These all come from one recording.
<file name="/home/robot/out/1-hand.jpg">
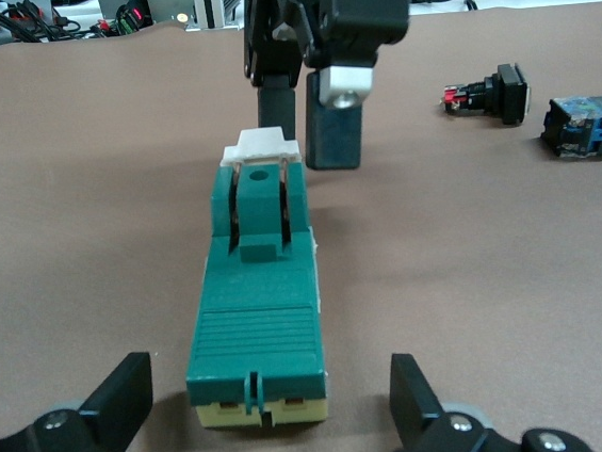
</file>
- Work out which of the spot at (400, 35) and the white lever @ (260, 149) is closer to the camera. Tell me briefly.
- That's the spot at (400, 35).
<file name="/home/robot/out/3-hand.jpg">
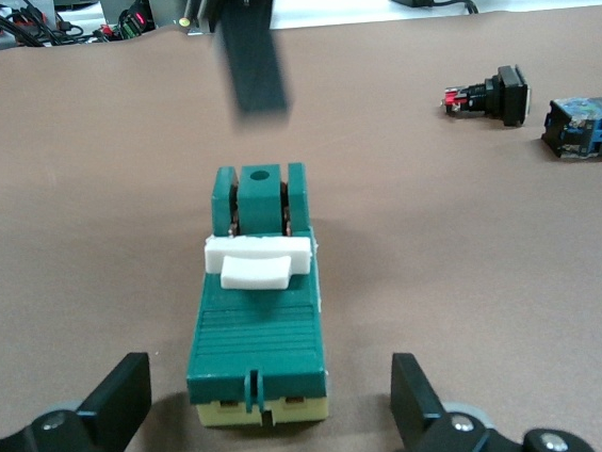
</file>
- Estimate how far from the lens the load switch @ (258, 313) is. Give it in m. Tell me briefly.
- Close to 0.143 m.
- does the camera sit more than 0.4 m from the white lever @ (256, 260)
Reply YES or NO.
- NO
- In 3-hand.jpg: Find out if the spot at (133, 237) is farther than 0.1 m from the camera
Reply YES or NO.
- YES
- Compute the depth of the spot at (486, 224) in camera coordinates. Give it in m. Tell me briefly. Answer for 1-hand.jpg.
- The camera is 0.227 m from the spot at (486, 224).
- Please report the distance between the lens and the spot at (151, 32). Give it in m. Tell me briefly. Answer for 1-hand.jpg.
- I'd estimate 0.642 m.
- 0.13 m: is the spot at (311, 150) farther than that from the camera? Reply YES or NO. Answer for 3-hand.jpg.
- YES
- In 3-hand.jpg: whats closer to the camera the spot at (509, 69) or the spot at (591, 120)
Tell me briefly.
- I'd say the spot at (591, 120).
